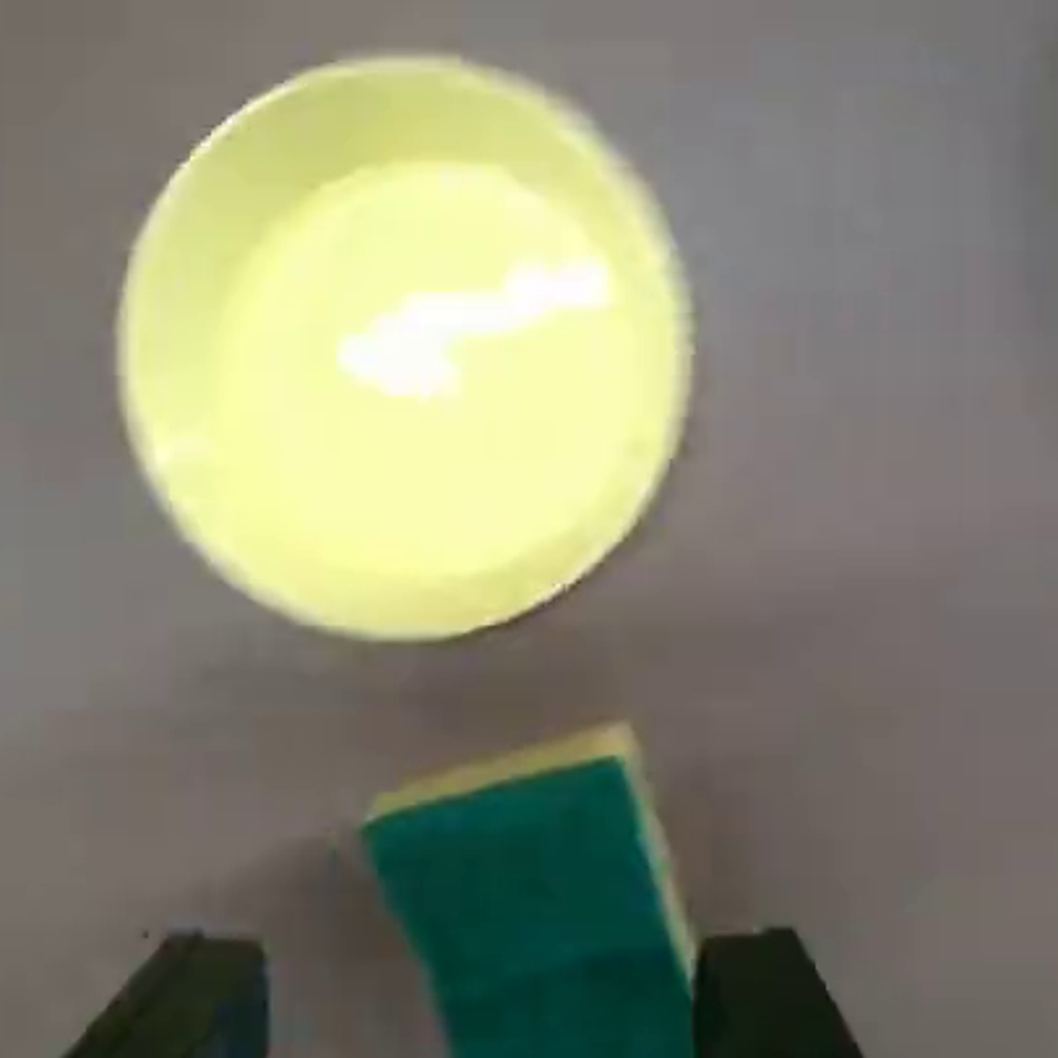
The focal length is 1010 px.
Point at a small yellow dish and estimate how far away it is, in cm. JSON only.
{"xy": [402, 332], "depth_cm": 25.0}
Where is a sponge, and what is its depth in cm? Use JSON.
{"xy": [525, 866], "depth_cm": 24.5}
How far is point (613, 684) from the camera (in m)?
0.268
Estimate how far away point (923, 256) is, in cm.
24.8
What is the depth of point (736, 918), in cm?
27.7
